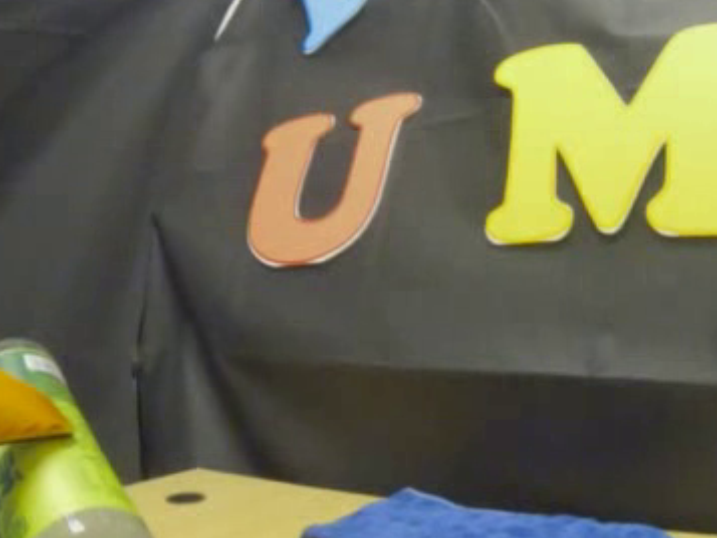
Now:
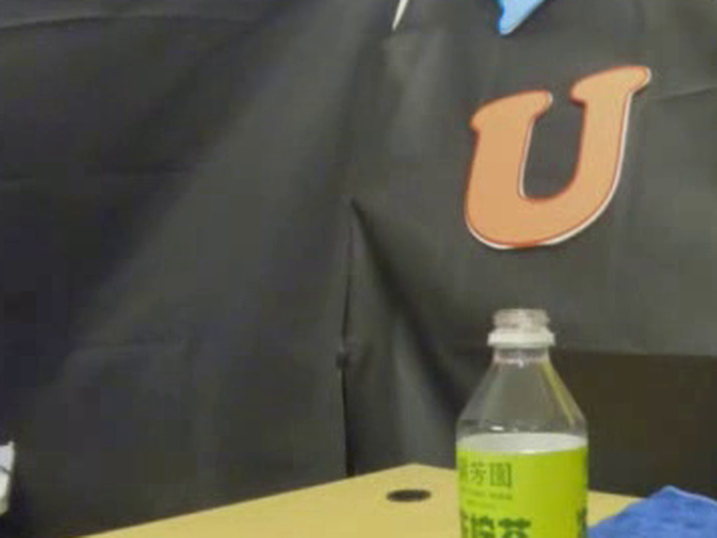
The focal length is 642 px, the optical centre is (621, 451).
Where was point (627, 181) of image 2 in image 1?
[386, 204]
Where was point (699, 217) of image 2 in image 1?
[445, 239]
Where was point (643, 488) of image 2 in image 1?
[386, 490]
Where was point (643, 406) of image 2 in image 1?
[389, 415]
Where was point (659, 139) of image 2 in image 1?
[419, 164]
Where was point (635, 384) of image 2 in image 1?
[382, 394]
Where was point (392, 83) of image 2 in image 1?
[203, 98]
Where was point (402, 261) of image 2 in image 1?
[192, 275]
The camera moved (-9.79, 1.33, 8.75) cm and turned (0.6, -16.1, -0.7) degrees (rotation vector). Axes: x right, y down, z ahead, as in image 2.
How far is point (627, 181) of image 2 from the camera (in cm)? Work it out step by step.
Same point in image 1: (386, 204)
Lens distortion: too large to triangulate
Depth: about 73.8 cm
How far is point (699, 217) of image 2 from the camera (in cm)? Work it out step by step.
Same point in image 1: (445, 239)
Lens distortion: too large to triangulate
Depth: about 69.2 cm
